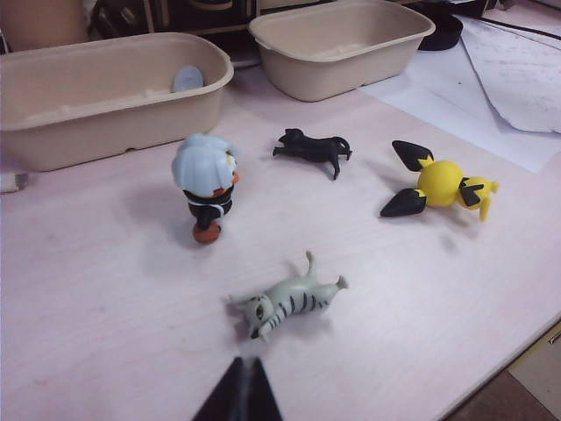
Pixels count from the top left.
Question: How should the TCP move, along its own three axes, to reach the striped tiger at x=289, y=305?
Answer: right 0.009 m, down 0.058 m and forward 0.087 m

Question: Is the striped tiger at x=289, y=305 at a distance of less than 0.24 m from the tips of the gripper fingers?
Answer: yep

